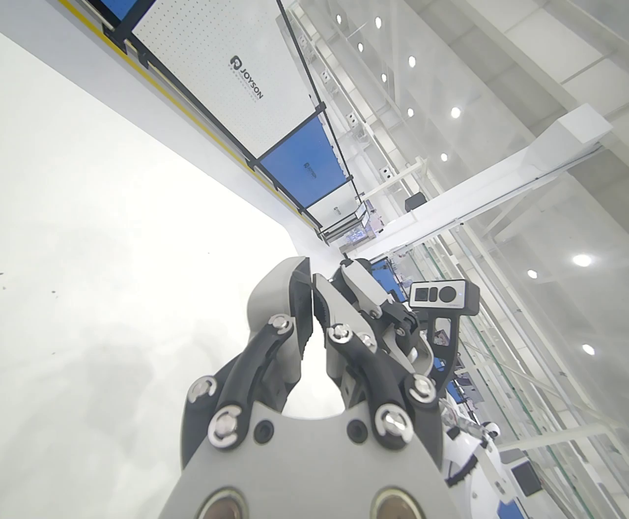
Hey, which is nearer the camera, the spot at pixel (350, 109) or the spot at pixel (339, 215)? The spot at pixel (339, 215)
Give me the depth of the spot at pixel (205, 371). 0.9 feet
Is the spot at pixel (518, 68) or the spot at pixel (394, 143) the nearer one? The spot at pixel (518, 68)
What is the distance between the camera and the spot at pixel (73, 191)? 0.7 feet
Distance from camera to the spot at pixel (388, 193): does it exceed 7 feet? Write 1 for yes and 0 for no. 1
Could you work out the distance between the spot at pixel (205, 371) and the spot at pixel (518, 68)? 14.9 feet
